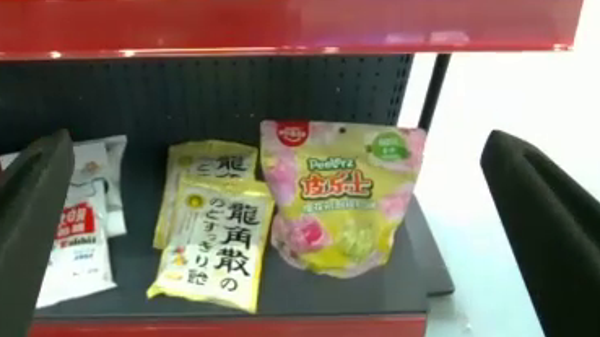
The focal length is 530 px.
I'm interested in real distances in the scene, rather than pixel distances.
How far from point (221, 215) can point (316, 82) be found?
23.4 centimetres

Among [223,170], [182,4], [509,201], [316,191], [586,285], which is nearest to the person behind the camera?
[586,285]

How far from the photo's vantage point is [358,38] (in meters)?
0.34

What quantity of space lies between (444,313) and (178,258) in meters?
0.75

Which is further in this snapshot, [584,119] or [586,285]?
[584,119]

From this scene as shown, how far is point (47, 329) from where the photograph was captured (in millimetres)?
603

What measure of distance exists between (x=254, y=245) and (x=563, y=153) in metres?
1.26

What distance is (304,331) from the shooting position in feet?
2.13

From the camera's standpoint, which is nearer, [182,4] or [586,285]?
[586,285]

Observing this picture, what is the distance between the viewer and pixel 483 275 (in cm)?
129.1

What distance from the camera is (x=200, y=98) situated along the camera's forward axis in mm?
761

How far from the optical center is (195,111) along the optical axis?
2.548 feet

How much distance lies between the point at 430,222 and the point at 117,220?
899 mm

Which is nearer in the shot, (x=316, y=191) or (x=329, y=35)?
(x=329, y=35)

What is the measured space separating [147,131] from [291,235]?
29.7 centimetres

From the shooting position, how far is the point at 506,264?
4.337ft

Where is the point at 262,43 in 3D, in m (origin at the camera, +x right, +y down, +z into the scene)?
(-0.024, -0.078, 0.336)

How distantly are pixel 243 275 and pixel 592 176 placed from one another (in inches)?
50.69

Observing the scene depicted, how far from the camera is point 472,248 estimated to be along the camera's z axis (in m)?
1.34

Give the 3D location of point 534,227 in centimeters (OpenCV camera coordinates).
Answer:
(4.6, 1.2, 11.4)

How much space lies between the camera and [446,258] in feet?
4.30

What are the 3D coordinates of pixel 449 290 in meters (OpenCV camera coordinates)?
(0.329, 0.273, 1.242)

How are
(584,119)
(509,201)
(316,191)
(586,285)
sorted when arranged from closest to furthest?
(586,285) < (509,201) < (316,191) < (584,119)
